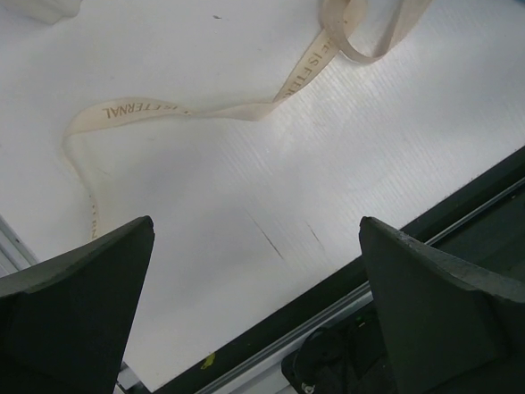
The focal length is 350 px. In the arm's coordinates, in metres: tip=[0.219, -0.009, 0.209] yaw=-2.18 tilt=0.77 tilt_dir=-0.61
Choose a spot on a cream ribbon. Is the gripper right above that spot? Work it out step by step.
Cream ribbon: pixel (343, 10)
Going straight down, the gripper lands at: (258, 180)
Error right in the picture ≈ 0.079 m
Error up in the picture ≈ 0.156 m
Picture right, in the arm's axes = (cos(yaw), sin(yaw)) = (cos(-2.18), sin(-2.18)) = (-0.572, -0.820)
Picture up, in the arm's axes = (-sin(yaw), cos(yaw)) = (0.820, -0.572)
Move = error right * picture right + error up * picture up = 0.079 * (-0.572, -0.820) + 0.156 * (0.820, -0.572) = (0.083, -0.154) m
Target = tip + move = (0.219, -0.009) + (0.083, -0.154) = (0.302, -0.163) m
Length of the move = sqrt(0.083^2 + (-0.154)^2) = 0.175 m
Lined up (within 0.02 m)? 0.175 >= 0.02, so no
